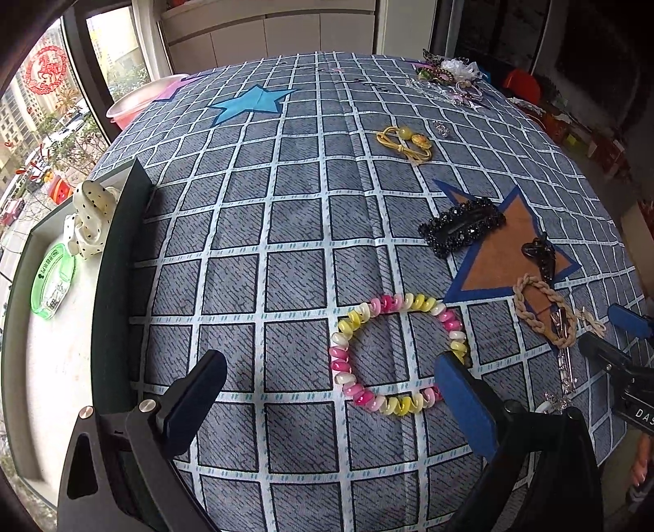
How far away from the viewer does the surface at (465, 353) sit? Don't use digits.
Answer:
one hundred nineteen millimetres
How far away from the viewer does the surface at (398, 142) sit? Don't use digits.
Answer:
two hundred seven millimetres
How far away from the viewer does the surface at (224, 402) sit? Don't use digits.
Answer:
one hundred ten millimetres
